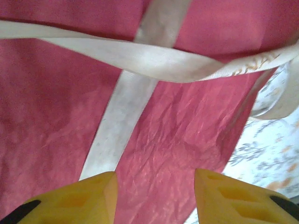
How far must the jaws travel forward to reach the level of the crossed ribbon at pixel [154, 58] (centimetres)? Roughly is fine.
4 centimetres

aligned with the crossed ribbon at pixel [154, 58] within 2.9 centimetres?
no

